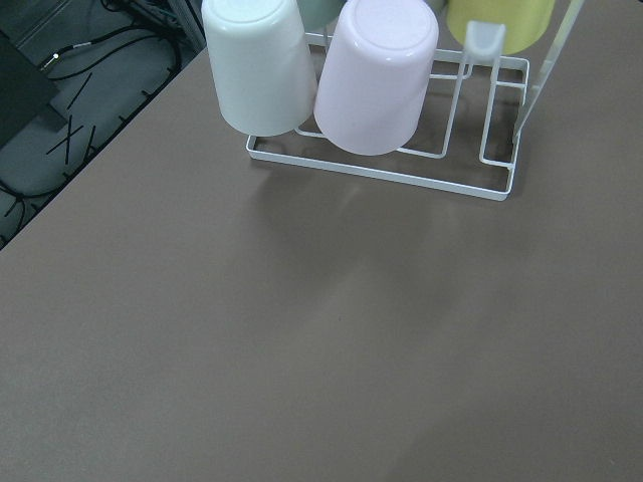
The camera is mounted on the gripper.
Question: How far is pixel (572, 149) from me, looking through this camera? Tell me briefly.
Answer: About 0.393 meters from the camera.

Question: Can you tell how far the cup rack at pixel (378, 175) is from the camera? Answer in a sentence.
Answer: That's 0.402 meters.

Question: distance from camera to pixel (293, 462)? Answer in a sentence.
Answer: I'd estimate 0.346 meters.

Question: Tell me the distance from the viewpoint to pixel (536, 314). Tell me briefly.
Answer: About 0.356 meters.

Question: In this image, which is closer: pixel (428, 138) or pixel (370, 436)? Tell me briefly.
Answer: Pixel (370, 436), by the look of it.

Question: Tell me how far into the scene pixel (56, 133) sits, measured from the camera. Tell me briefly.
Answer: Roughly 1.465 meters from the viewpoint.

